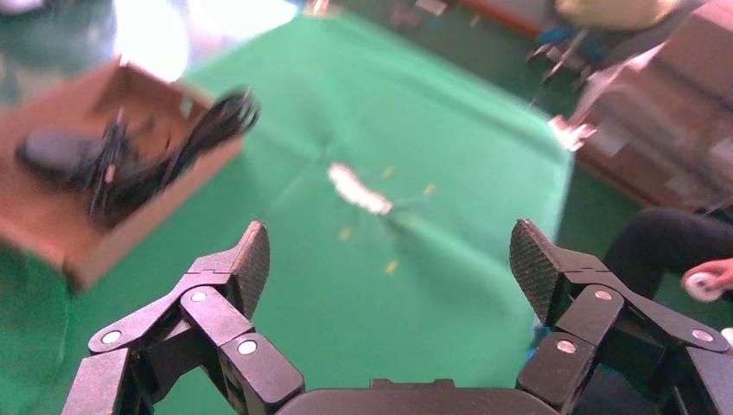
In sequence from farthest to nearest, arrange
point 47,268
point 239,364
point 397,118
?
point 397,118 → point 47,268 → point 239,364

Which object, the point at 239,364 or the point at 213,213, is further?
the point at 213,213

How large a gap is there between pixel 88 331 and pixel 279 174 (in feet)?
0.792

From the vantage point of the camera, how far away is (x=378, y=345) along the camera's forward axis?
38.7 centimetres

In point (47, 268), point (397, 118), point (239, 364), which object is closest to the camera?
point (239, 364)

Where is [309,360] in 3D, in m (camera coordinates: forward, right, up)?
(0.363, -0.051, -0.150)

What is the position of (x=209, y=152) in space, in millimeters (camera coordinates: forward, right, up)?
(414, -169, 61)

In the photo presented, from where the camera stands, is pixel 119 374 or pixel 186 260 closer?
pixel 119 374

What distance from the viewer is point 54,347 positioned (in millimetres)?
307

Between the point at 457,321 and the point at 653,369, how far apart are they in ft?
1.105

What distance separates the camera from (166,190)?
1.222 feet

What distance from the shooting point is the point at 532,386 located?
0.242 feet

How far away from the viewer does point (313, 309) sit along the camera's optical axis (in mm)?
390

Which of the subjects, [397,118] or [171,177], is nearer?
[171,177]

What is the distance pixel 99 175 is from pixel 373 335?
319 millimetres

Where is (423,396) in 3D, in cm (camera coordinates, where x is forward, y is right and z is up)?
(6.9, 1.2, -3.5)

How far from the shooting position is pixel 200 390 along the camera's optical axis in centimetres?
31.7

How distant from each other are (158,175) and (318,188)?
173 mm

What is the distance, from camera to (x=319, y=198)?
450 mm

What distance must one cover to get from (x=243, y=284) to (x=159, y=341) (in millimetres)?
32

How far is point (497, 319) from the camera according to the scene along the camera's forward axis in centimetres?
42.8

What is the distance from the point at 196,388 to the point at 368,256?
8.27 inches

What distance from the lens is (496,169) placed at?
0.546 meters
